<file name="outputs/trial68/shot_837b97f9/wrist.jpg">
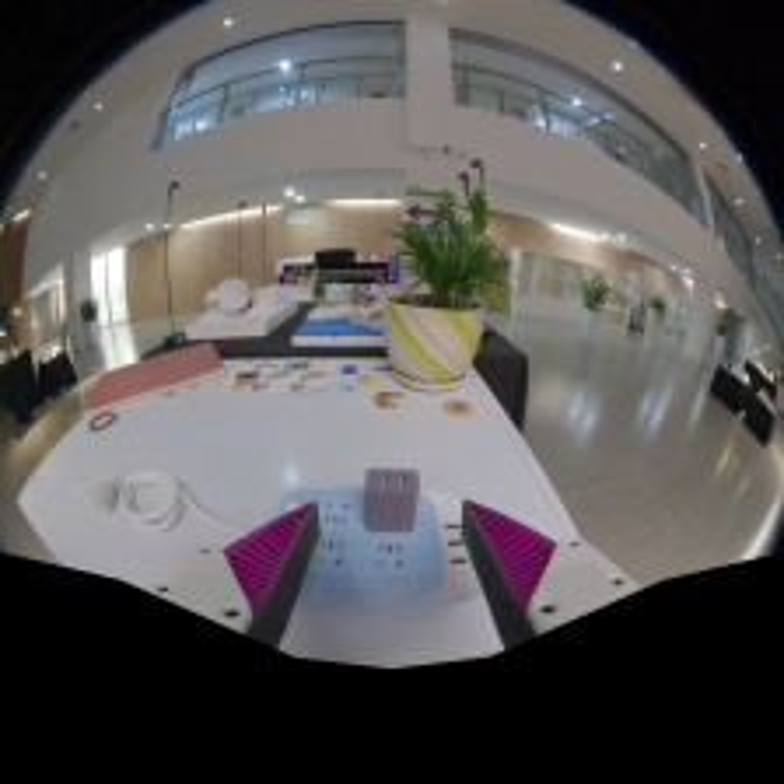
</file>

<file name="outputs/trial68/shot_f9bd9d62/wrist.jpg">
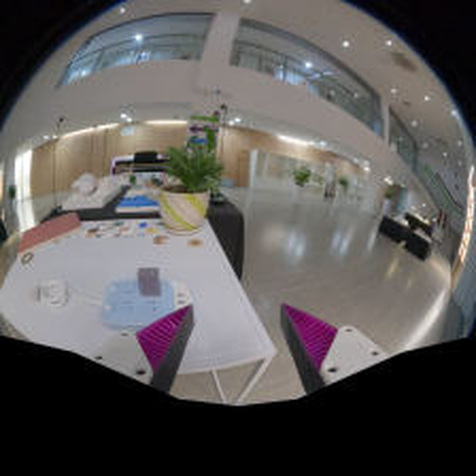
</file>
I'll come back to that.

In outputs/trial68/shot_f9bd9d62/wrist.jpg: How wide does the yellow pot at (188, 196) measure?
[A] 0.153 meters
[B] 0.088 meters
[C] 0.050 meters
[A] 0.153 meters
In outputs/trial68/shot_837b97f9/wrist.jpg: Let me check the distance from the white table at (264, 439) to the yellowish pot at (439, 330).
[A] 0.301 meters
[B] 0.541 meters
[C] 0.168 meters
[A] 0.301 meters
